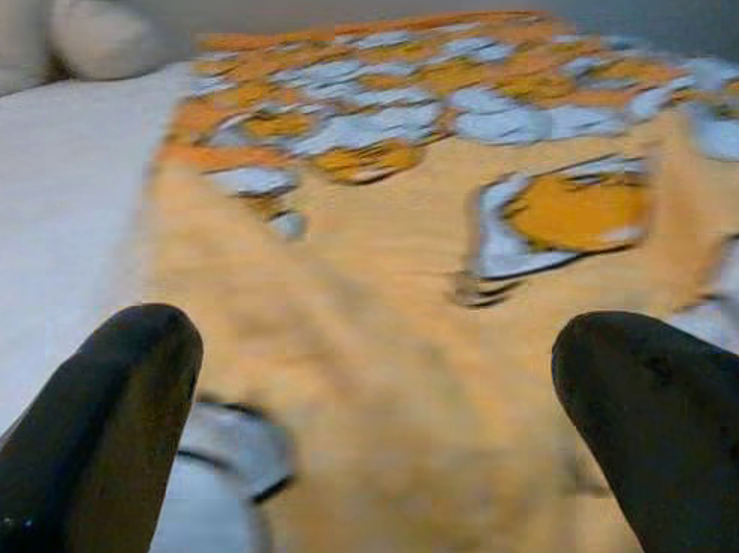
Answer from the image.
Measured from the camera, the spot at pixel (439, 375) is 35.2 centimeters away.
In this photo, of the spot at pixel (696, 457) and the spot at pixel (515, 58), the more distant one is the spot at pixel (515, 58).
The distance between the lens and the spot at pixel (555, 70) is 94.0 centimeters.
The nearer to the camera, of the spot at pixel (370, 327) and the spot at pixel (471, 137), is the spot at pixel (370, 327).
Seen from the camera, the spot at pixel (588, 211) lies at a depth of 50.4 centimeters.
